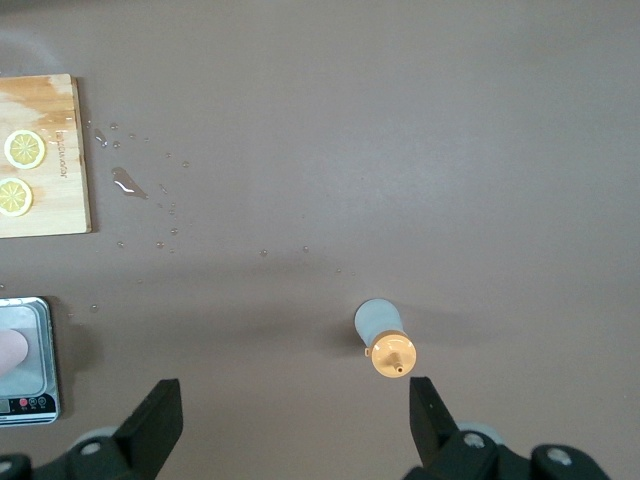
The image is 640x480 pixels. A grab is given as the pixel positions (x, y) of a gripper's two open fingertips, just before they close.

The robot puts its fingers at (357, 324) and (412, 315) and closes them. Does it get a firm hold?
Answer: No

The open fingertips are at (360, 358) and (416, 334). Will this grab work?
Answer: Yes

